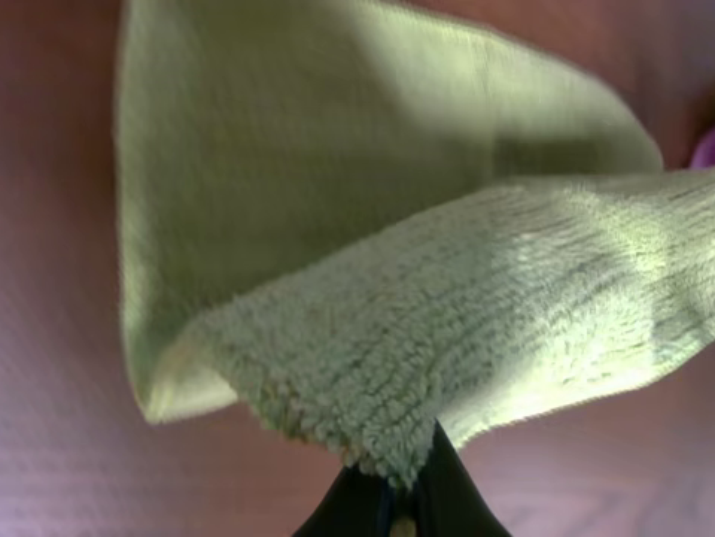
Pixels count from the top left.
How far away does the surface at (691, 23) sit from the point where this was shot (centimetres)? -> ~32.3 centimetres
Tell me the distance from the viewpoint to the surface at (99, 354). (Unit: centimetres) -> ~16.0 centimetres
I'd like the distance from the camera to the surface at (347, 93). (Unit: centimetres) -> ~19.3 centimetres
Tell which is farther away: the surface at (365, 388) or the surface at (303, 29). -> The surface at (303, 29)
